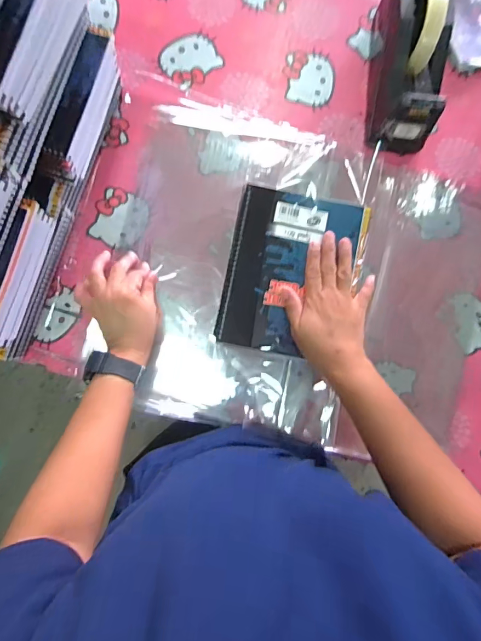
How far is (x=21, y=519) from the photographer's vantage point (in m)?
0.34

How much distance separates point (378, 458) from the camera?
40.4cm

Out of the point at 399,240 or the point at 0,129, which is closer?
the point at 0,129

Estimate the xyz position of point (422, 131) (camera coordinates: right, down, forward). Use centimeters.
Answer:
(23.3, -24.2, 50.7)

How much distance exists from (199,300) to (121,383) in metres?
0.15

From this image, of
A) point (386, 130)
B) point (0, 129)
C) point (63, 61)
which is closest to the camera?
point (0, 129)

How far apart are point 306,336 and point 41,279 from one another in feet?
1.08

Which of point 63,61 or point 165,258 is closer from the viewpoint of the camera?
point 63,61

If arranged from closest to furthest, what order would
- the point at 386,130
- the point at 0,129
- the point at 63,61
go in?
the point at 0,129, the point at 63,61, the point at 386,130

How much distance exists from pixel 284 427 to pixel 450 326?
26.6 centimetres

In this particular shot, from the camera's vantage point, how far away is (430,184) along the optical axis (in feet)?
1.82

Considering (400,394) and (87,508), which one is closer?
(87,508)

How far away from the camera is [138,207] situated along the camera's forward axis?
1.778 ft

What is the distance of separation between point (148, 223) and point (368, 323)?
1.081 feet

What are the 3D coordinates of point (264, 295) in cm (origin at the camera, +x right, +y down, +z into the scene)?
(2.9, -3.0, 47.5)

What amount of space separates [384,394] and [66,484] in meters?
0.32

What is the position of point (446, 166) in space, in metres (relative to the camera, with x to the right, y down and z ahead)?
(0.291, -0.218, 0.560)

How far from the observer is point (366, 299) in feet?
1.55

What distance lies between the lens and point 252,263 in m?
0.48

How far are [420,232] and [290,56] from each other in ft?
1.02

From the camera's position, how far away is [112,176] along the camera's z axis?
21.34 inches

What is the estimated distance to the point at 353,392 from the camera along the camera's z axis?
0.42 metres

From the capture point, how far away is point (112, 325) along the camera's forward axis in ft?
1.56
